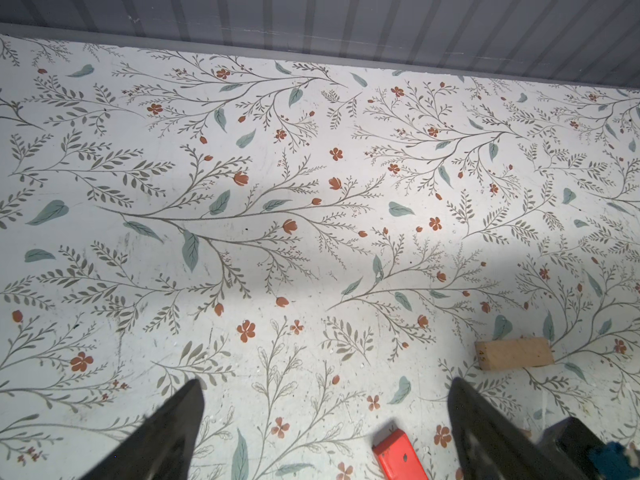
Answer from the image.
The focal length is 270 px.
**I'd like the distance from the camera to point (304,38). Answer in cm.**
Maybe 39.7 cm.

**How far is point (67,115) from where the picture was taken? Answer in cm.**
Close to 29.3 cm.

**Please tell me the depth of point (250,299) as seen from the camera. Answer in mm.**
Estimated at 257 mm.

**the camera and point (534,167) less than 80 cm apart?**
Yes

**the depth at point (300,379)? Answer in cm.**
Approximately 24.0 cm.

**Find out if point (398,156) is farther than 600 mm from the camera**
No

